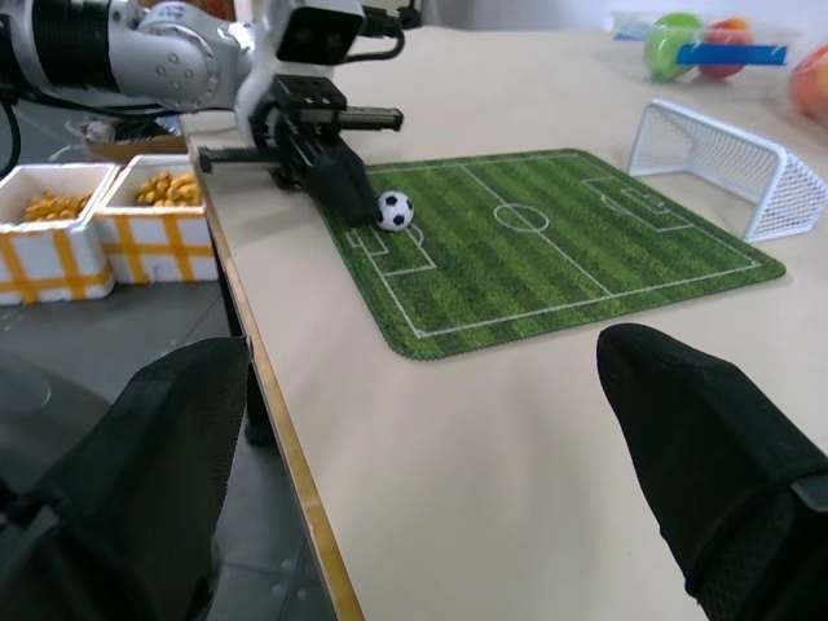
width of the soccer ball seen at column 395, row 206 in scene (centimetres): 1.9
lens-to-soccer ball seen at column 395, row 206 distance (centimetres): 28.1
